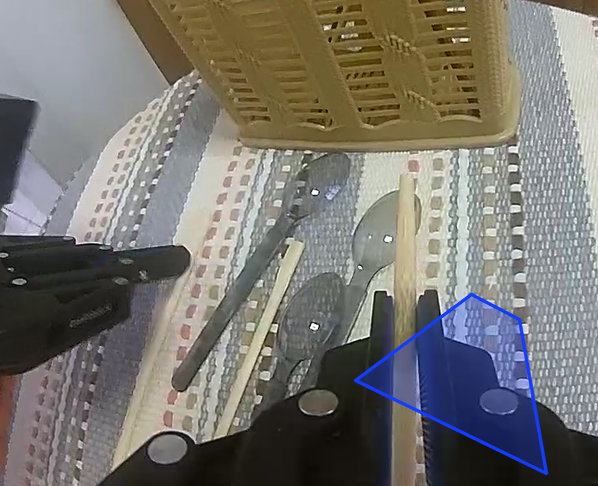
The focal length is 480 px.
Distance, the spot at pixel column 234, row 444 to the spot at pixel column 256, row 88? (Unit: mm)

230 mm

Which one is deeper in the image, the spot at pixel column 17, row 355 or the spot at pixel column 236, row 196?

the spot at pixel column 236, row 196

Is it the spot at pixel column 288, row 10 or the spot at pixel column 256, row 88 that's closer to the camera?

the spot at pixel column 288, row 10

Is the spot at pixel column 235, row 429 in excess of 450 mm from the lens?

no

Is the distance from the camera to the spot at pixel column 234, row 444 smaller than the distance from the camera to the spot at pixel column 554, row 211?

yes

